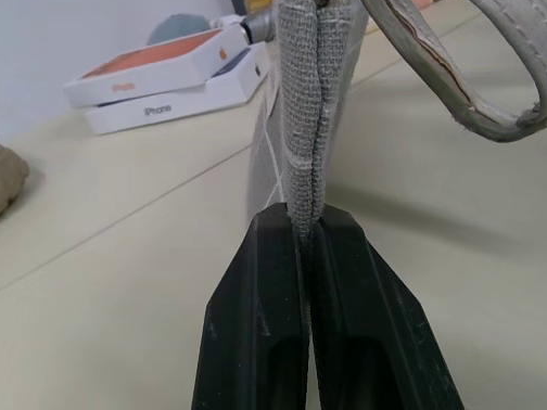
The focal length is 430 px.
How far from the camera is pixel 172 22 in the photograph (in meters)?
0.525

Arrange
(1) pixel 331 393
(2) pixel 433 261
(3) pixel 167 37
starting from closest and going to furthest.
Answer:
(1) pixel 331 393 → (2) pixel 433 261 → (3) pixel 167 37

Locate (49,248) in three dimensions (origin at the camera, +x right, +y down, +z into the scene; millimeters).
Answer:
(-140, 27, 262)

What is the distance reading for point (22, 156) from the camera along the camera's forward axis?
1.500ft

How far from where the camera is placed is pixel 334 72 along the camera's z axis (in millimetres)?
69

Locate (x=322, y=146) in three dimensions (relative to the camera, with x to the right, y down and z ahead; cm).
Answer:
(0.8, -1.0, 7.5)

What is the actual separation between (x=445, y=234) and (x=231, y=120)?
0.737 ft

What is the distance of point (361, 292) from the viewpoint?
0.066m

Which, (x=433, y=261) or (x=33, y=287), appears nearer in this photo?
(x=433, y=261)

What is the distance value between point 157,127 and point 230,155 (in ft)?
0.439

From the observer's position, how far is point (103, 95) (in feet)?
1.346

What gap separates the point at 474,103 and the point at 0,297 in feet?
0.816

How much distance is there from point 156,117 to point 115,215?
0.501ft

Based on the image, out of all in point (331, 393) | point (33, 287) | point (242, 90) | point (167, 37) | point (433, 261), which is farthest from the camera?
point (167, 37)

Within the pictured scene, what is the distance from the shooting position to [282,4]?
6.7cm

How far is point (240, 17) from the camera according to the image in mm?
542

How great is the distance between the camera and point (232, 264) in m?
0.075

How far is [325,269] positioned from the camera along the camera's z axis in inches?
2.76

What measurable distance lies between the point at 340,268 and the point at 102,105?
1.356ft

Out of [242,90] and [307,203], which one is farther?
[242,90]

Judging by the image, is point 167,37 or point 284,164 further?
point 167,37

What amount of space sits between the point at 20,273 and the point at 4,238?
0.067 m

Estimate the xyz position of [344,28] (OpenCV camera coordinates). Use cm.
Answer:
(1.1, -2.8, 6.7)
